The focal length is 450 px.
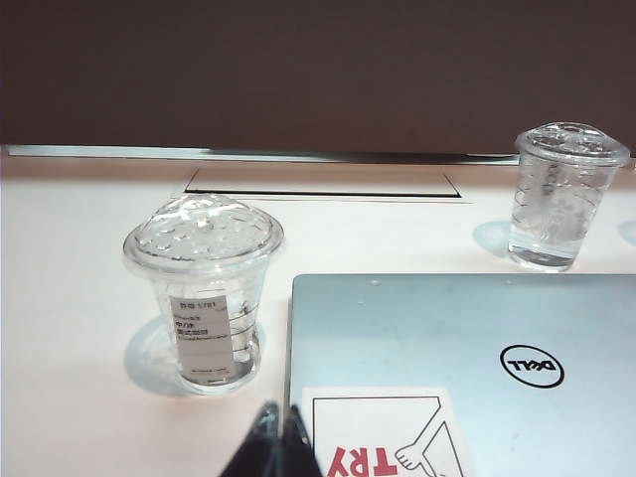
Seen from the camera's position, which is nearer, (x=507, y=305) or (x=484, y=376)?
(x=484, y=376)

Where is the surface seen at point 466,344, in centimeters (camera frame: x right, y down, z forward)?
(10.1, 7.5, 32.5)

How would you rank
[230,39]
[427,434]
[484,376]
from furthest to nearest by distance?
[230,39], [484,376], [427,434]

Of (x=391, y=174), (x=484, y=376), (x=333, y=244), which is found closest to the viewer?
(x=484, y=376)

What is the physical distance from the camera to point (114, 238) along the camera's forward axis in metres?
0.486

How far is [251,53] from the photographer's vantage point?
2.101 ft

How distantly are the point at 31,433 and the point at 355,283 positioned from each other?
9.69 inches

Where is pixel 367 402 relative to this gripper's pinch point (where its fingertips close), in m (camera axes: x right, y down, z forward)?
(0.034, 0.061, 0.180)

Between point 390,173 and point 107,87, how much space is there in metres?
0.436

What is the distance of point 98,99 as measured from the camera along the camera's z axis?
0.673 m

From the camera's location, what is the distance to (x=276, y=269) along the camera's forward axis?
44.1 cm

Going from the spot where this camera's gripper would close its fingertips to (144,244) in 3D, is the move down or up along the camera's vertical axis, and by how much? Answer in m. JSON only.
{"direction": "up", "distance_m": 0.035}

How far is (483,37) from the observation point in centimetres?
63.5

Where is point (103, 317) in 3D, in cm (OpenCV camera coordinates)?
(-18.2, 6.4, 37.0)

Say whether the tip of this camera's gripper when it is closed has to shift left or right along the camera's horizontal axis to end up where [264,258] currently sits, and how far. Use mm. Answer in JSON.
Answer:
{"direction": "left", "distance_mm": 27}

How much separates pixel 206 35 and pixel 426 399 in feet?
1.853

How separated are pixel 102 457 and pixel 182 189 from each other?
0.410m

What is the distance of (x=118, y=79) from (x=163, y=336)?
46.8cm

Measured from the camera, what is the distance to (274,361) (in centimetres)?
33.2

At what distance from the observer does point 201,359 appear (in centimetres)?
28.2

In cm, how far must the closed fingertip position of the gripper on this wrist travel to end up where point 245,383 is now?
22.8

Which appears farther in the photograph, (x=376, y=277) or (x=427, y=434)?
(x=376, y=277)

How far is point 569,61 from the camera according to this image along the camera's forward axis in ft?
2.143

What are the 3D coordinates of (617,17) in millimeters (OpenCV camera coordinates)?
(403, -308, 622)

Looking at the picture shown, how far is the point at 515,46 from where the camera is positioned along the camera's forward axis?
642 mm

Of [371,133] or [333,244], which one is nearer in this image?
[333,244]

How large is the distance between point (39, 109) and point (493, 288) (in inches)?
27.00
